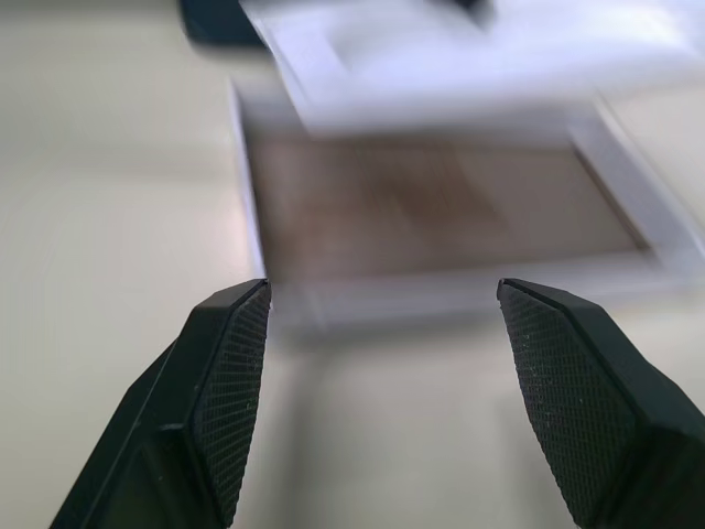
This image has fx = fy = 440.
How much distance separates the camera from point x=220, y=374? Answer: About 67 mm.
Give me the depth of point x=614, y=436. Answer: Close to 61 mm.
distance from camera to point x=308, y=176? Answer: It's 177 mm away.
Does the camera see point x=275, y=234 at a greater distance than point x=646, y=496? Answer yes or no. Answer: Yes.
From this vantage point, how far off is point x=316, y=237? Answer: 161 mm, roughly.
